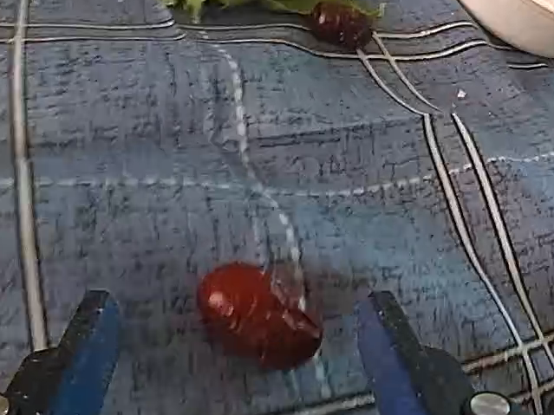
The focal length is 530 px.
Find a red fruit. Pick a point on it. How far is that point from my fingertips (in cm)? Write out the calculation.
Where the fingertips would meet: at (239, 302), depth ~ 13.1 cm
Red fruit: at (257, 317), depth ~ 12.2 cm
Forward = object depth - fingertip depth = 12.2 - 13.1 = -0.9 cm
Right of the fingertips ~ 0.4 cm
Down from the fingertips ~ 0.1 cm
Total distance = sqrt(forward**2 + right**2 + down**2) = sqrt((-0.9)**2 + 0.4**2 + 0.1**2) = 1.0 cm
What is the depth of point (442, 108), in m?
0.21
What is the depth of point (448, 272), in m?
0.16
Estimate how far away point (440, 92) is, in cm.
22.0
